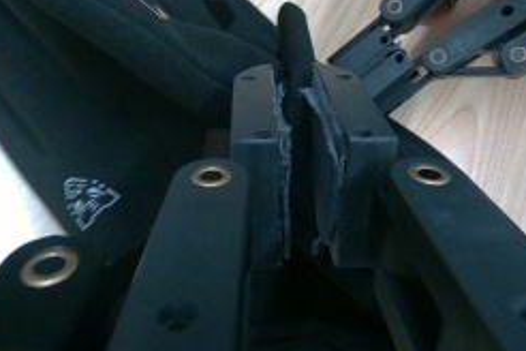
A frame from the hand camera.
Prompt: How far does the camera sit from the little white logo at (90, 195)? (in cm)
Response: It's roughly 14.3 centimetres from the lens.

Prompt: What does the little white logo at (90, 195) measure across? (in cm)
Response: I'd say 1.3 centimetres.

